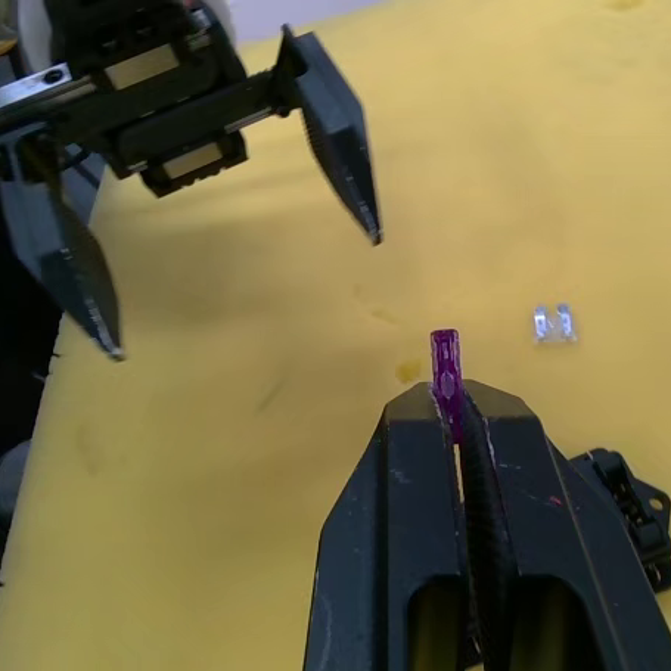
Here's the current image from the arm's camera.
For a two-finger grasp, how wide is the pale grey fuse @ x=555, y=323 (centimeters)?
Approx. 1.7 centimeters
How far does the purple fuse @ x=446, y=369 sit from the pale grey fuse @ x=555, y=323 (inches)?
Approx. 6.6 inches
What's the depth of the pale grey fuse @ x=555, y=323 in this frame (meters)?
Approx. 0.256 meters
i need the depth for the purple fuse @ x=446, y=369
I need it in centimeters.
Approx. 10.0 centimeters
